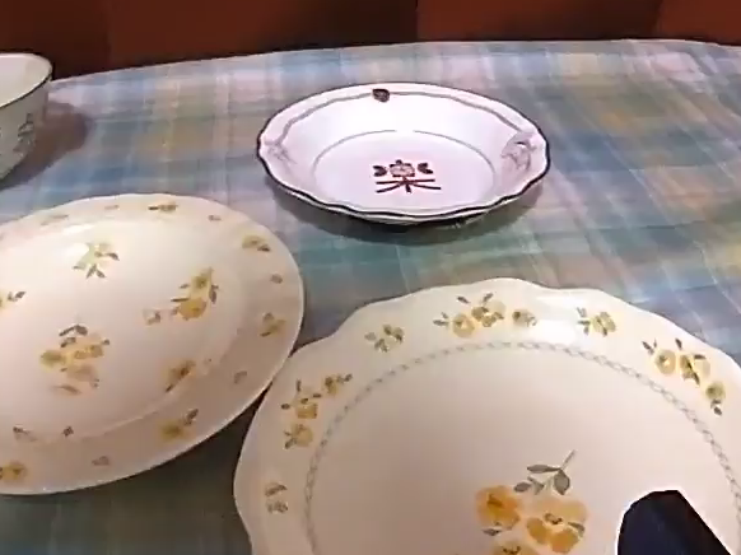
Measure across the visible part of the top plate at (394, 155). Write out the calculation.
True size ≈ 17.3 cm
Edge pixels: (259, 154), (548, 154)
Size in the image = 548 − 259 = 289 px
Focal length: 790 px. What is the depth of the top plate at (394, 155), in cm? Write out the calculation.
Distance from the camera = focal length × true size / size in the image = 790 × 17.3 / 289 = 47.3 cm
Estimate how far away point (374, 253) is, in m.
0.429
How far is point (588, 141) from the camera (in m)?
0.527
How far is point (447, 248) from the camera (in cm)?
43.0
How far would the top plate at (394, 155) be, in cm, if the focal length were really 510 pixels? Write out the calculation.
Distance from the camera = focal length × true size / size in the image = 510 × 17.3 / 289 = 30.5 cm
